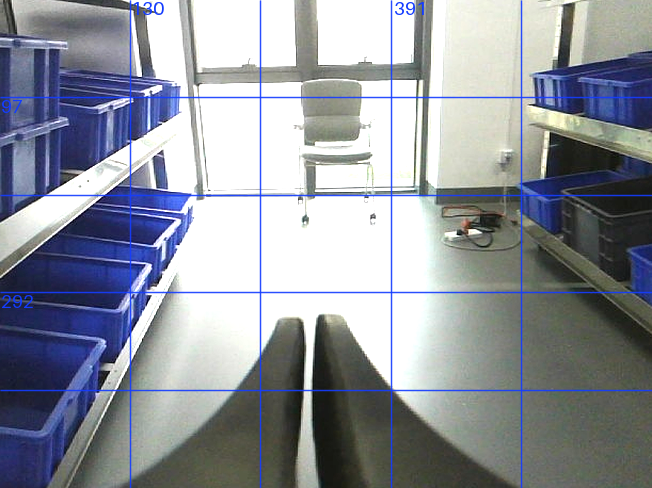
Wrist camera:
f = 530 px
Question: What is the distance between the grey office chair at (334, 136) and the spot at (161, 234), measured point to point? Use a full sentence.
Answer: The actual distance between the grey office chair at (334, 136) and the spot at (161, 234) is close to 1.79 m.

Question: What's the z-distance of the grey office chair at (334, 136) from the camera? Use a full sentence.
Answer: The grey office chair at (334, 136) has a depth from the camera of 3.54 m.

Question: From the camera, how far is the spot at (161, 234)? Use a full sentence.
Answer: The spot at (161, 234) is at a depth of 2.04 m.

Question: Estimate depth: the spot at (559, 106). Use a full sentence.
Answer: By my estimate, the spot at (559, 106) is 2.24 m from the camera.

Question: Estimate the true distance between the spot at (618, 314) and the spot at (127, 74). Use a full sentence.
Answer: Measured point to point, the spot at (618, 314) and the spot at (127, 74) are 2.37 m apart.

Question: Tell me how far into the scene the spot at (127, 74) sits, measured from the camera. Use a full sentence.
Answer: Along the camera's viewing axis, the spot at (127, 74) is 2.48 m out.

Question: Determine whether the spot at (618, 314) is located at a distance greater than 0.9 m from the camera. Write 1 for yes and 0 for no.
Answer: 1

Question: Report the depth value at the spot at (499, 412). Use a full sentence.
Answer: The camera sees the spot at (499, 412) at a depth of 1.58 m.

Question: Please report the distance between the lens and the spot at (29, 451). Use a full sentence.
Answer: The scene depth at the spot at (29, 451) is 0.99 m.

